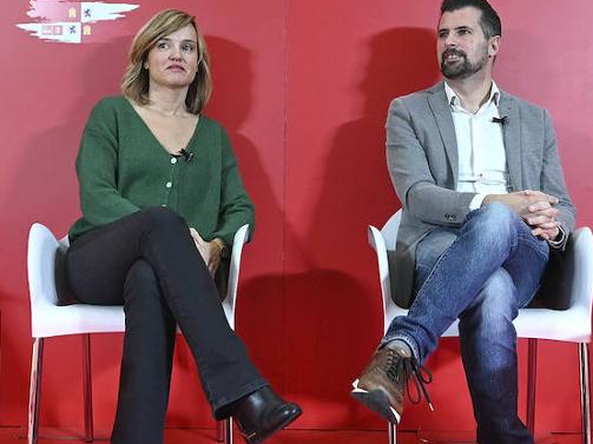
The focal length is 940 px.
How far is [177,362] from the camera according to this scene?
126 inches

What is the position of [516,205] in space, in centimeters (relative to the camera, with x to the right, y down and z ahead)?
(58, -4, 246)

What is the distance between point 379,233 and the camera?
8.34 feet

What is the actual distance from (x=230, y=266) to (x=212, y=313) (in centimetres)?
39

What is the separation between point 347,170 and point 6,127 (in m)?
1.18

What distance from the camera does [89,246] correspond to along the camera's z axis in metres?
2.42

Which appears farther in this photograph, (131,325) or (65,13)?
(65,13)

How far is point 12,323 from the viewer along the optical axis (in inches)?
128

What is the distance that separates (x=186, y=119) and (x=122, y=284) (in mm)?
753

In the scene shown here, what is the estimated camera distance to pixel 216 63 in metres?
3.20

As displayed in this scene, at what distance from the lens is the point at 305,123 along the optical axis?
126 inches

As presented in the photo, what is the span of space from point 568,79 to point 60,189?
1766 mm

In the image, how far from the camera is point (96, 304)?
244cm

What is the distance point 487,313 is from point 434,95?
831 millimetres

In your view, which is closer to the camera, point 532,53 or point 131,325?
point 131,325

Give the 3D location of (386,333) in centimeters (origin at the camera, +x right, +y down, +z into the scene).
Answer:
(21, 26, 223)

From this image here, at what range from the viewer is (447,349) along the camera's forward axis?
319cm

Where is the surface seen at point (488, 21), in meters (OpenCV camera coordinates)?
(0.59, -0.61, 2.86)

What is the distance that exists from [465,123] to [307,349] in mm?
944

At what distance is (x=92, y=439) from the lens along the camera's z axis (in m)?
3.04

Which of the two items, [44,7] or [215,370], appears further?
[44,7]
